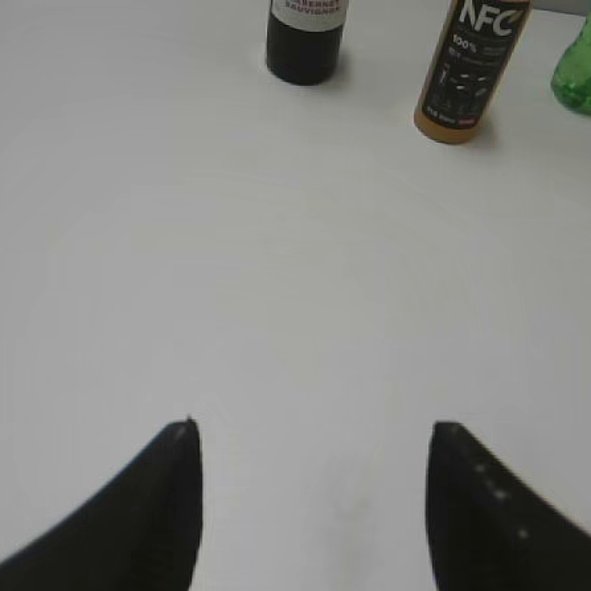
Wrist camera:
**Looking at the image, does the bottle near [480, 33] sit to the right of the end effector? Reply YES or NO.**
YES

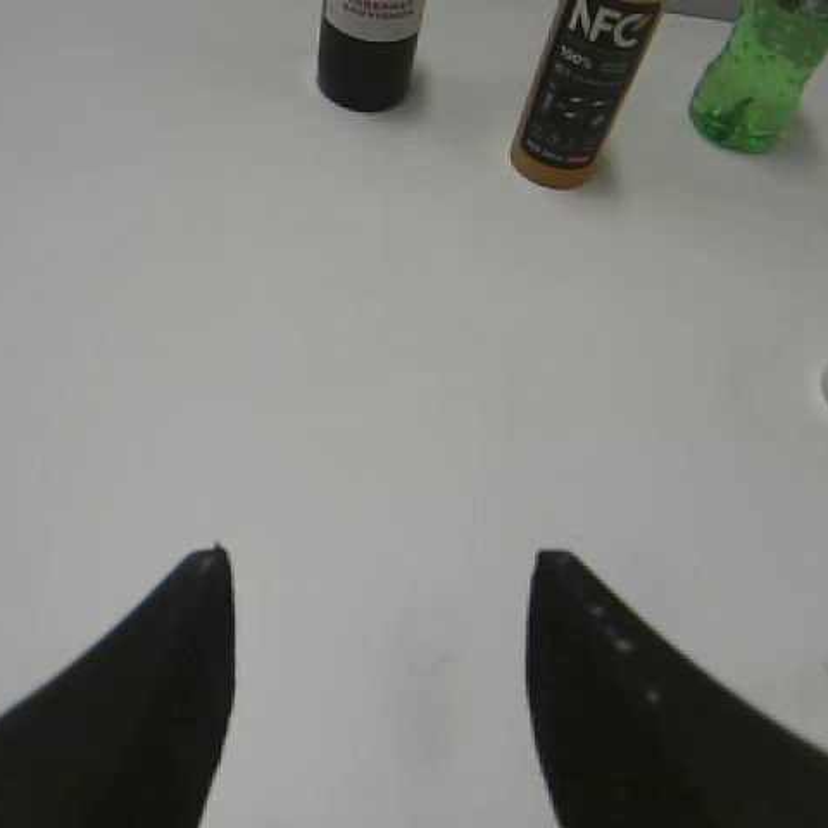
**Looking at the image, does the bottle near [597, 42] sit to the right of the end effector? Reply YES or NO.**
YES

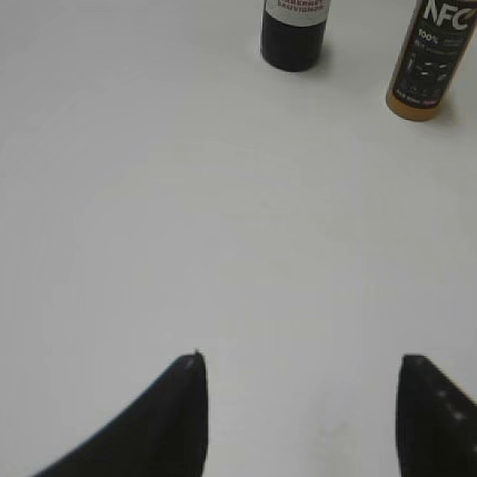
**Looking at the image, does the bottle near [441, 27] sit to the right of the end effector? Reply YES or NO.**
YES

